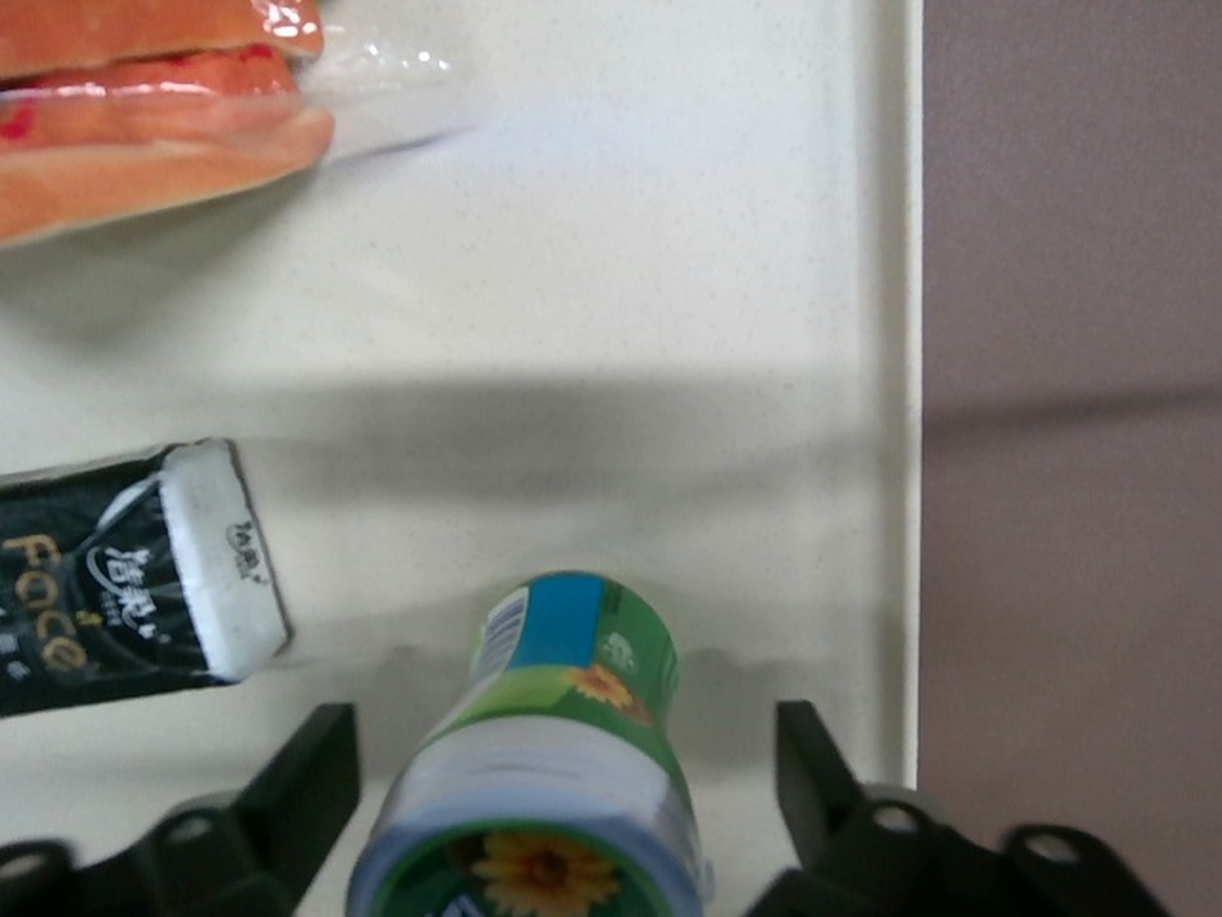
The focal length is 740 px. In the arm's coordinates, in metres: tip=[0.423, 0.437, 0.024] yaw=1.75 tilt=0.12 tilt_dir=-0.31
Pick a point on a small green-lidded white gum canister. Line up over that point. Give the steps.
Small green-lidded white gum canister: pixel (541, 803)
Spot straight below the gripper: (573, 712)
Offset right in the picture: about 0.002 m
Offset up in the picture: about 0.016 m (as if seen from straight overhead; perspective puts the point's pixel below the landing spot)
Picture right, in the arm's axes = (cos(yaw), sin(yaw)) = (cos(1.75), sin(1.75)) = (-0.178, 0.984)
Picture up, in the arm's axes = (-sin(yaw), cos(yaw)) = (-0.984, -0.178)
Move = offset right * picture right + offset up * picture up = 0.002 * (-0.178, 0.984) + 0.016 * (-0.984, -0.178) = (-0.016, -0.001) m
Target = tip + move = (0.423, 0.437) + (-0.016, -0.001) = (0.407, 0.436) m
Distance to move = sqrt((-0.016)^2 + (-0.001)^2) = 0.016 m
Already lined up (within 0.02 m)? 0.016 < 0.02, so yes
